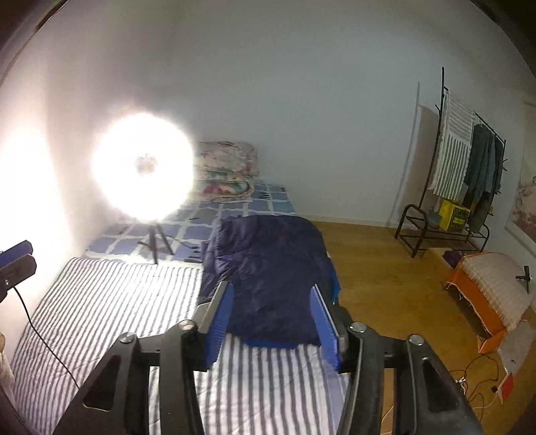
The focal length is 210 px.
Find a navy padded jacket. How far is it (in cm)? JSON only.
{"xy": [268, 274], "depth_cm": 40.0}
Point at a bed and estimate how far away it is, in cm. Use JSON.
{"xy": [101, 301], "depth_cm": 40.1}
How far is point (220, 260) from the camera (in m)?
0.428
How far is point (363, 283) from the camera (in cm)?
113.7
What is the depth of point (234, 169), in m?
1.059
